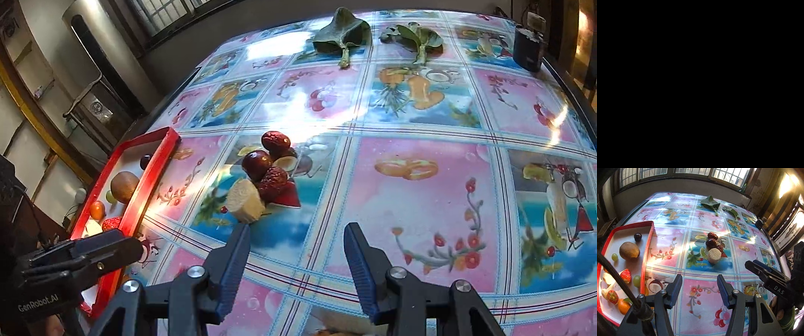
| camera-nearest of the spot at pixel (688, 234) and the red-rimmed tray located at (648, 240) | the red-rimmed tray located at (648, 240) |
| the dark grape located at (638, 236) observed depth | 6.5 inches |
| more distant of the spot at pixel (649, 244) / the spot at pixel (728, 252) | the spot at pixel (728, 252) |
